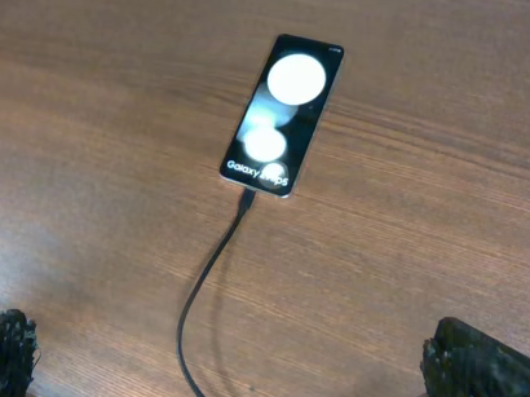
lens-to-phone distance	40 centimetres.
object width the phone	7 centimetres.
